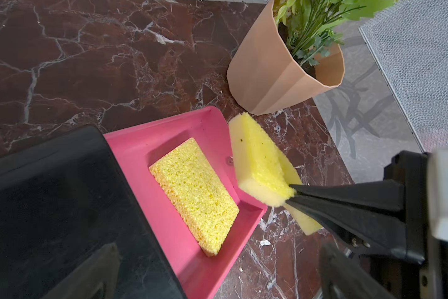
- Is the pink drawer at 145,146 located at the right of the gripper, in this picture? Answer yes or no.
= No
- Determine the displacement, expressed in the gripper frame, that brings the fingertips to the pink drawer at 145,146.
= Left: 8.2 centimeters, down: 3.2 centimeters, forward: 14.9 centimeters
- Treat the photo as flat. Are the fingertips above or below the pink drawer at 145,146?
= Below
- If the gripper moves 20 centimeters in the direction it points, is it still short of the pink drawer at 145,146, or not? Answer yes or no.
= No
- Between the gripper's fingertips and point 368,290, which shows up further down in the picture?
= Point 368,290
